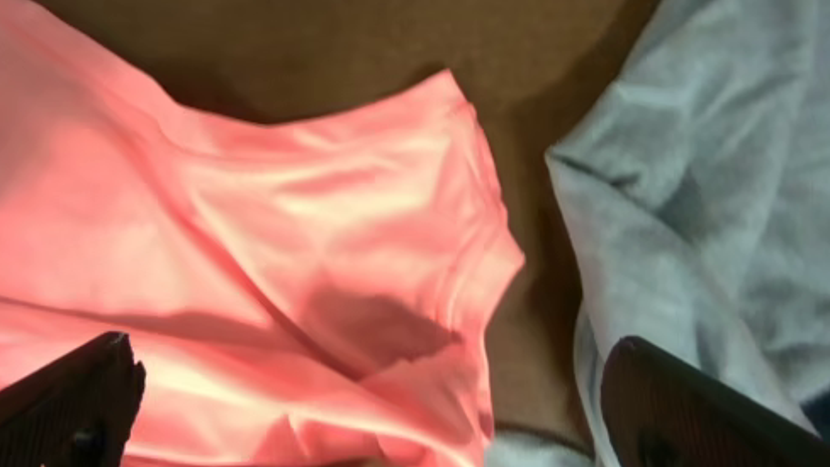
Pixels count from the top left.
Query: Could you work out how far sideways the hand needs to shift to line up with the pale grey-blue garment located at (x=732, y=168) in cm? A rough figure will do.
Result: I'd say 12 cm right.
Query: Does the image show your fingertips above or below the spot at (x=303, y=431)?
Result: The fingertips appear above the spot at (x=303, y=431) in the image.
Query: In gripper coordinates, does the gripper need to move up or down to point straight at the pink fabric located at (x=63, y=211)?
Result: Move down.
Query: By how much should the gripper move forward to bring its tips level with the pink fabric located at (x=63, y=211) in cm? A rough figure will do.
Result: Approximately 17 cm.
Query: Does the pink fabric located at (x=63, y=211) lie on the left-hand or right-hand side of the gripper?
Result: Going by the photo, left.
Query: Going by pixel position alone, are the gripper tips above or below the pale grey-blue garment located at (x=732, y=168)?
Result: In the 2D image, the gripper tips are below the pale grey-blue garment located at (x=732, y=168).
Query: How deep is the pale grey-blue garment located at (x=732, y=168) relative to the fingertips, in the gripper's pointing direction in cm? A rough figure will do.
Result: Estimated 10 cm.
